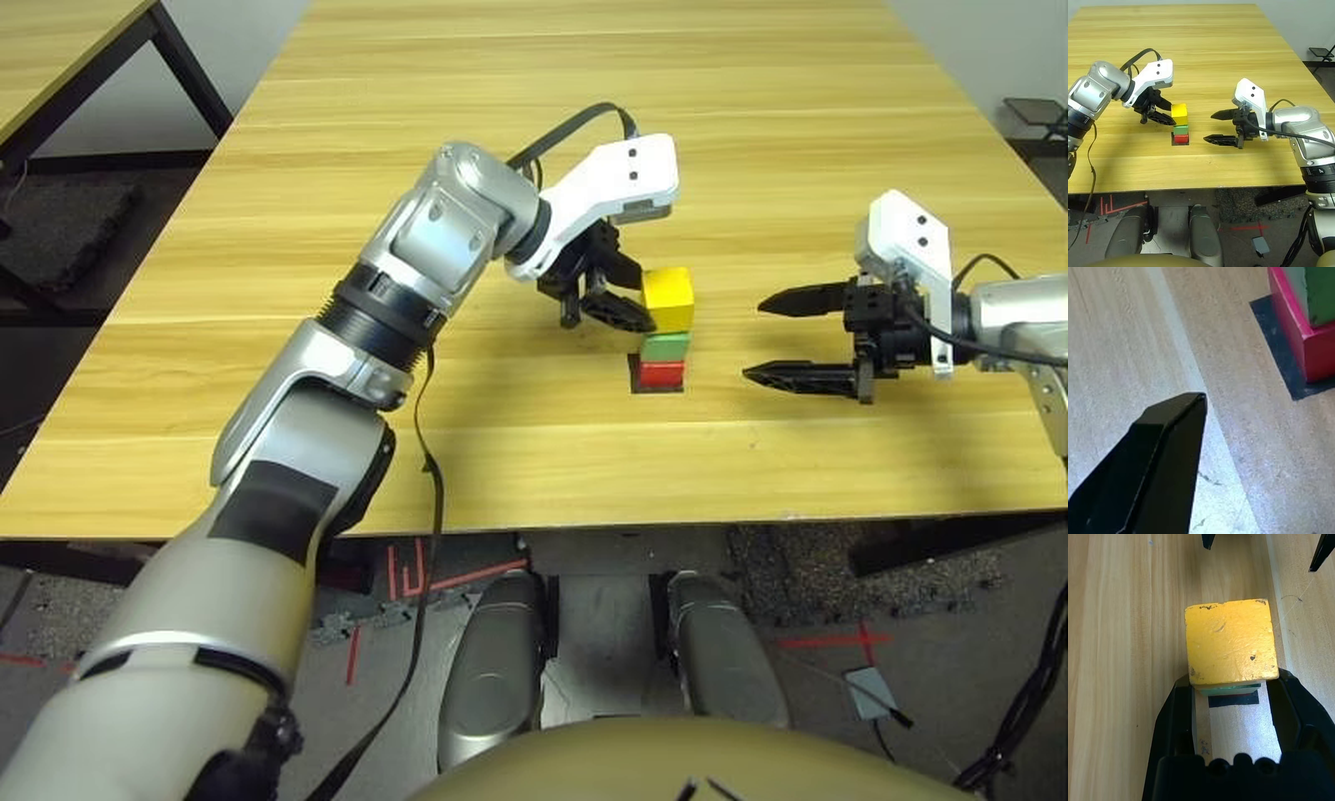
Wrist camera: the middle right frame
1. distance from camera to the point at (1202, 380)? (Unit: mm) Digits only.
227
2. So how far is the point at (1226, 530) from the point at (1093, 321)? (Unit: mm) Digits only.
114
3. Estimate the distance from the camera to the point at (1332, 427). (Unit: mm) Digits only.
205
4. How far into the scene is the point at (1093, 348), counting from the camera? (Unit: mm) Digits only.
244
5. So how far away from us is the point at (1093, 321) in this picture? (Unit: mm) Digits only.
250
